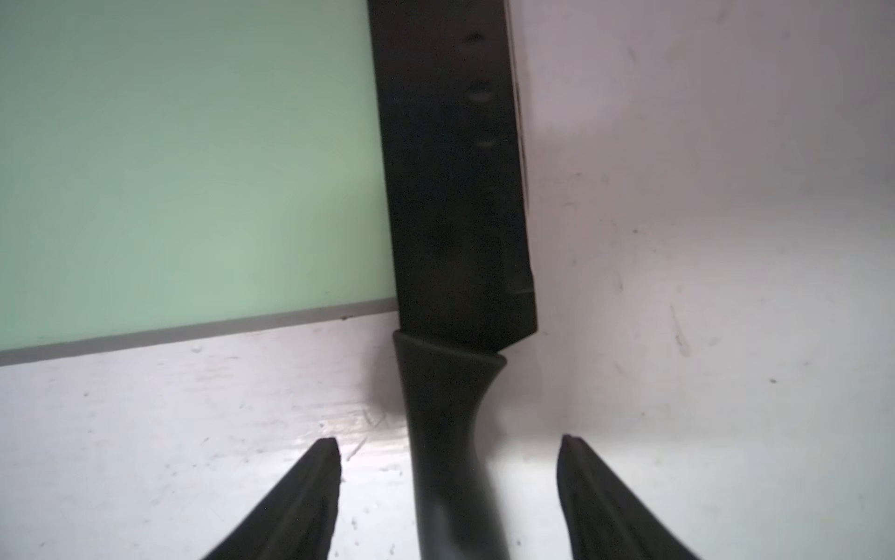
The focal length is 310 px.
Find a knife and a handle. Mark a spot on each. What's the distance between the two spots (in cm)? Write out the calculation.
Knife: pixel (443, 61), depth ≈ 9.9 cm
Handle: pixel (449, 374), depth ≈ 9.3 cm
Gap across the image ≈ 9.0 cm
Depth gap = 9.9 - 9.3 = 0.6 cm
Total distance = √(gap across the image² + depth gap²) = √(9.0² + 0.6²) = 9.0 cm
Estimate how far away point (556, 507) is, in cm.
11.9
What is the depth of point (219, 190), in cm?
10.5
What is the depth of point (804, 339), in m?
0.110
